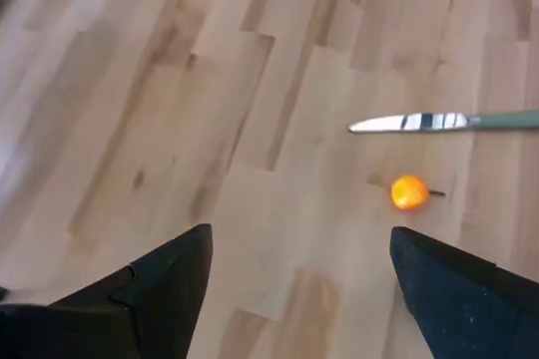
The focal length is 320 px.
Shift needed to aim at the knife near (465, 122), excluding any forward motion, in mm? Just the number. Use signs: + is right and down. +177, -4
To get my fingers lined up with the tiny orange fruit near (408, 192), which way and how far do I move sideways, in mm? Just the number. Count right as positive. +106
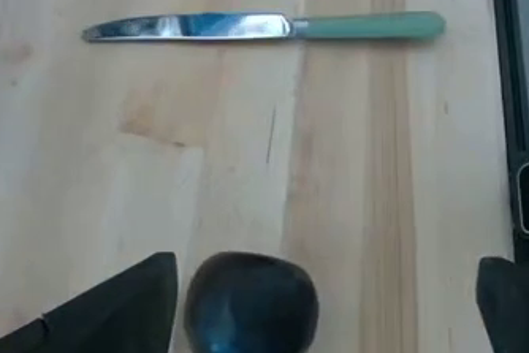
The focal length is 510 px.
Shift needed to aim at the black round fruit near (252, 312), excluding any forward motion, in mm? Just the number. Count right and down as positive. -22, +57
